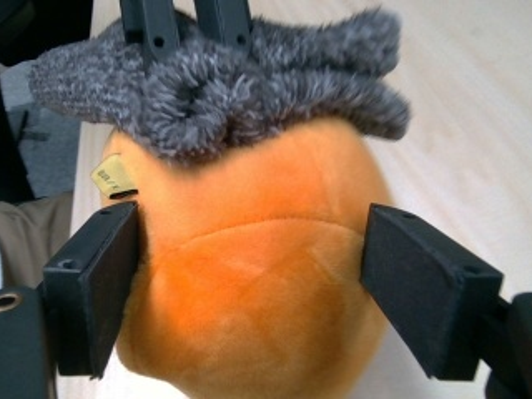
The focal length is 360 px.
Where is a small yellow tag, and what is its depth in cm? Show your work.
Location: (108, 175)
Edges: (98, 187), (126, 173)
Span in pixels = √((126 - 98)² + (187 - 173)²) = 31 px
Physical span ≈ 1.0 cm
Distance from the camera = focal length × physical span / span in pixels = 360 × 1.0 / 31 = 11.6 cm
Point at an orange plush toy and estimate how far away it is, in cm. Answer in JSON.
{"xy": [236, 152], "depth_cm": 10.6}
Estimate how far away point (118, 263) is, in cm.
7.9
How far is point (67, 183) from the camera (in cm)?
116.4
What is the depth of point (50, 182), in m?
1.174
